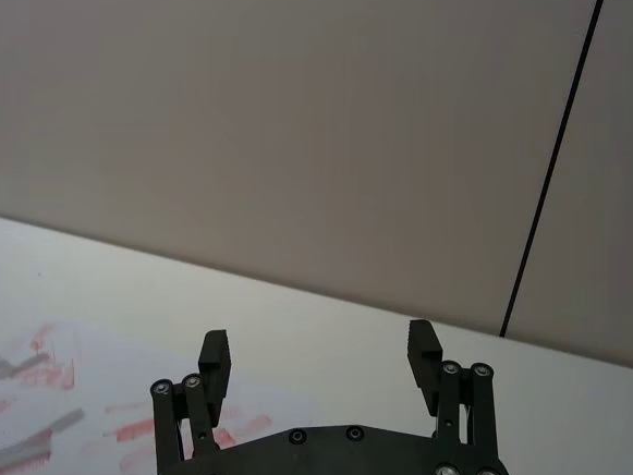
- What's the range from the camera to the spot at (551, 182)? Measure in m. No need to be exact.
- 0.39 metres
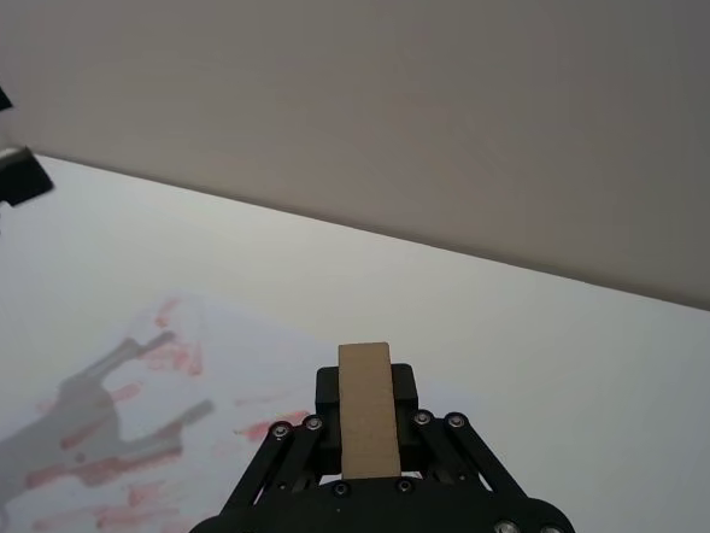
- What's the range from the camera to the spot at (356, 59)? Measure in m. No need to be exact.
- 0.38 metres
